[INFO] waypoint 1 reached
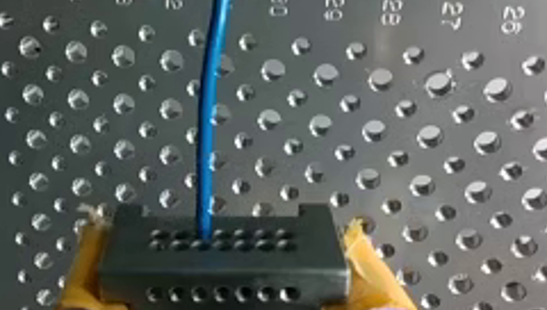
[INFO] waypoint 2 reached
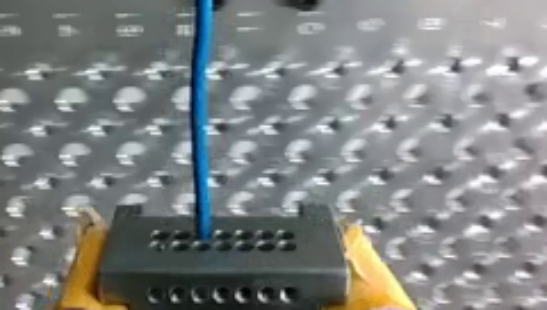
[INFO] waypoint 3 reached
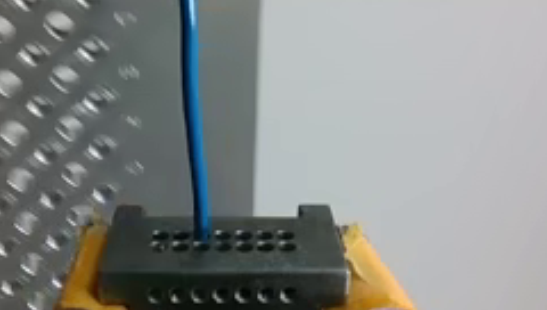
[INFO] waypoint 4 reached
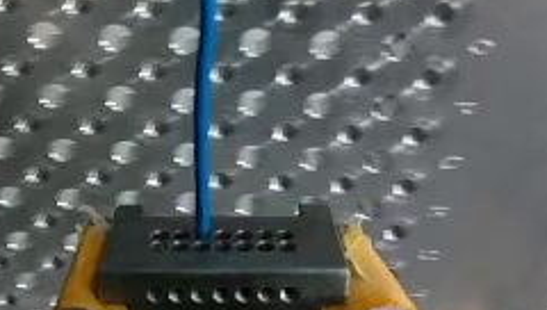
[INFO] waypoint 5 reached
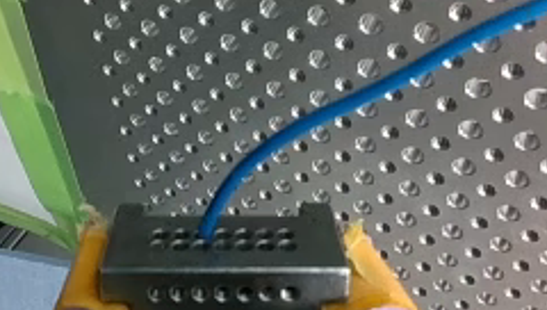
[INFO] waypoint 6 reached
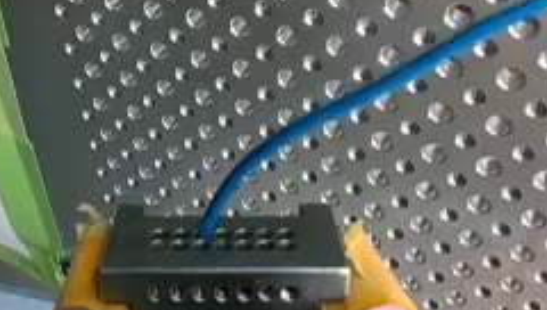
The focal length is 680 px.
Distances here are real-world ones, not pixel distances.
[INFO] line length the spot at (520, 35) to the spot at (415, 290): 14.2 centimetres
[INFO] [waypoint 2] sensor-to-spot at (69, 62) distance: 22.4 centimetres
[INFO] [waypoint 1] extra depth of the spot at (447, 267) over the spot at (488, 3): 3.8 centimetres
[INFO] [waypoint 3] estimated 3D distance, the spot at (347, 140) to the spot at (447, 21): 22.9 centimetres
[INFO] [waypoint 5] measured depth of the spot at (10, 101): 38.5 centimetres
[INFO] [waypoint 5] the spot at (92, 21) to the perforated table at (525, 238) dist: 21.4 centimetres
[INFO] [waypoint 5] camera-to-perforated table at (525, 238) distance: 30.0 centimetres
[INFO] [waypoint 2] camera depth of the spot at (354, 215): 25.9 centimetres
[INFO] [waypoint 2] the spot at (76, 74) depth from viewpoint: 22.6 centimetres
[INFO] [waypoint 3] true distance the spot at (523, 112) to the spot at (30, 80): 105.0 centimetres
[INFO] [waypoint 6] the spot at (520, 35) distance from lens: 23.1 centimetres
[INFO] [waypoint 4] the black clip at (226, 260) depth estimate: 11.2 centimetres
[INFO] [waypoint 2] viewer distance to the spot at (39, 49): 22.1 centimetres
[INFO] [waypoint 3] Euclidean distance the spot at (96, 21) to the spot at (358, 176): 92.6 centimetres
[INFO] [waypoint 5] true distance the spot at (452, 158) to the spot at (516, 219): 3.9 centimetres
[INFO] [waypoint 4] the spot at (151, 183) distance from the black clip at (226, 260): 11.7 centimetres
